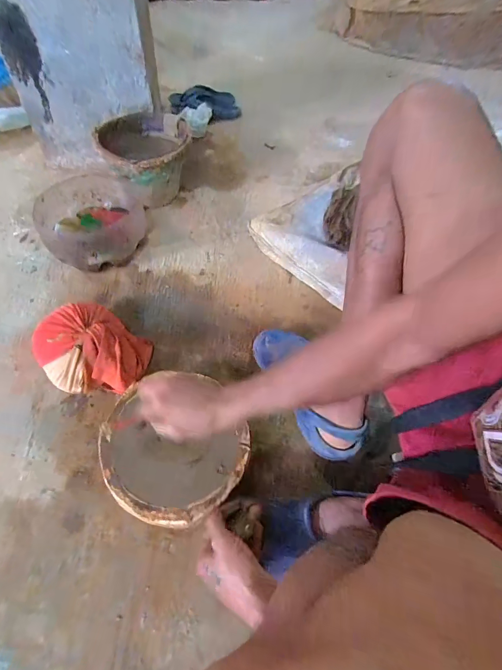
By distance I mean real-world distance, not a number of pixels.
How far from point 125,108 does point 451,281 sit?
3.208ft

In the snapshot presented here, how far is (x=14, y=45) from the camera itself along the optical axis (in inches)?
29.53

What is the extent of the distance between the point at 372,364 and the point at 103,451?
1.331 ft

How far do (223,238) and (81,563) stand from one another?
75.1cm

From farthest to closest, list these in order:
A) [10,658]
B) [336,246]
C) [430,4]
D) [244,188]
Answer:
1. [430,4]
2. [244,188]
3. [336,246]
4. [10,658]

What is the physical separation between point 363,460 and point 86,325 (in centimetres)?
55.6

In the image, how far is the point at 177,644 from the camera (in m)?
0.42

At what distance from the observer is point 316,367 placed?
1.329ft

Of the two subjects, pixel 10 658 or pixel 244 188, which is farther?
pixel 244 188

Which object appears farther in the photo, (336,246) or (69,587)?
(336,246)

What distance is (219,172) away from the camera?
1.00 metres

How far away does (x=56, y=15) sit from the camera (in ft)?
2.43

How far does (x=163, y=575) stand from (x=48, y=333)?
44.4cm

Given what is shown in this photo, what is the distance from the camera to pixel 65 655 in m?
0.39

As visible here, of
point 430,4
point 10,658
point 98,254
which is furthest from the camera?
point 430,4

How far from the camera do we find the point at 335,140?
1.18 m

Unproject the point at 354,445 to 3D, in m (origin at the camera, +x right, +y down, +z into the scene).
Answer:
(0.156, 0.172, 0.548)

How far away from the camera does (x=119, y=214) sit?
859 mm

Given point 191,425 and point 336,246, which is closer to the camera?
point 191,425

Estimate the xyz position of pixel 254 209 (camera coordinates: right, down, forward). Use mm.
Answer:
(-1, -349, 932)

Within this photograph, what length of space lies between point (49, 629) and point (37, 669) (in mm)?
38

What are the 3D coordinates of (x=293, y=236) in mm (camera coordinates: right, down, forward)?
(100, -258, 887)

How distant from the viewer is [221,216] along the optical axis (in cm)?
91.0
